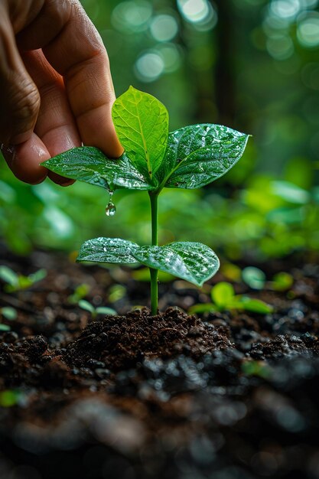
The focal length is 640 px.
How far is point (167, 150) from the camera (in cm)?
34.8
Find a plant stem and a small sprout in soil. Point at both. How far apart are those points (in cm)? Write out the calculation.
Plant stem: at (154, 243), depth ≈ 33.9 cm
Small sprout in soil: at (152, 177), depth ≈ 34.2 cm
Gap across the image ≈ 3.6 cm
Depth gap = 34.2 - 33.9 = 0.3 cm
Distance = √(gap across the image² + depth gap²) = √(3.6² + 0.3²) = 3.6 cm
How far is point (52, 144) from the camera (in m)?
0.401
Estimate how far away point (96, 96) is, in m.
0.397
